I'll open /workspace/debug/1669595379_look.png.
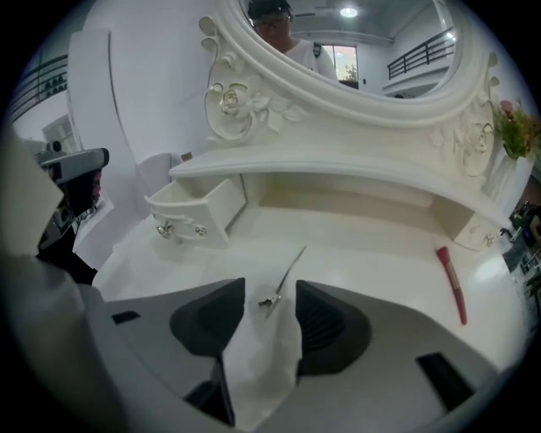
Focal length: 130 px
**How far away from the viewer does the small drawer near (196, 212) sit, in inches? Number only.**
4.9

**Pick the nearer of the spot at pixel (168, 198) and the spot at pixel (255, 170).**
spot at pixel (255, 170)

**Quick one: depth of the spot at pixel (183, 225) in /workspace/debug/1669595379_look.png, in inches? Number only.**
5.6

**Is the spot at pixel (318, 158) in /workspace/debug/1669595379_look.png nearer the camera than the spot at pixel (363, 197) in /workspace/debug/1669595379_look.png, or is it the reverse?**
spot at pixel (318, 158) in /workspace/debug/1669595379_look.png

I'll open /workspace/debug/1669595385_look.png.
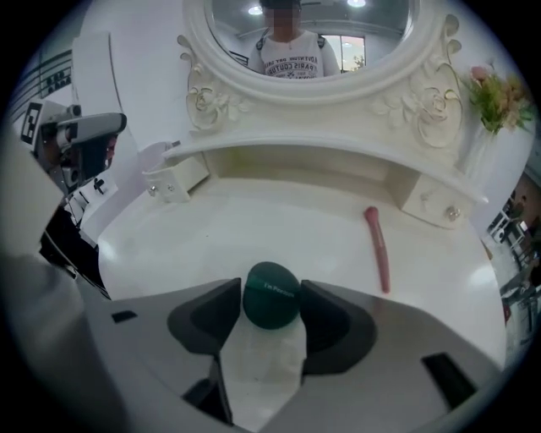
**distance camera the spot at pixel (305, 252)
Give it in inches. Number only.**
5.5

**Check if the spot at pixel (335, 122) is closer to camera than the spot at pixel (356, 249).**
no

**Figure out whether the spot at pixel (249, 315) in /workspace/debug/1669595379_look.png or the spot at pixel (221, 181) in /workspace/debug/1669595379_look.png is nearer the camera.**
spot at pixel (249, 315) in /workspace/debug/1669595379_look.png

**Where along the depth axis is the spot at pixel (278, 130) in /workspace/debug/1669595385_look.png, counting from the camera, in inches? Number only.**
10.0

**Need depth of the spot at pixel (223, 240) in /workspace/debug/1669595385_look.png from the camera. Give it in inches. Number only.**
6.3

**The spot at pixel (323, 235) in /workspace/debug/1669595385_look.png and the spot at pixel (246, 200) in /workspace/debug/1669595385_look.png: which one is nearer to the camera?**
spot at pixel (323, 235) in /workspace/debug/1669595385_look.png

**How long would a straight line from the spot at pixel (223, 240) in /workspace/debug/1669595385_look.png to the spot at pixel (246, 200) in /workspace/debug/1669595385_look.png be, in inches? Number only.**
3.4

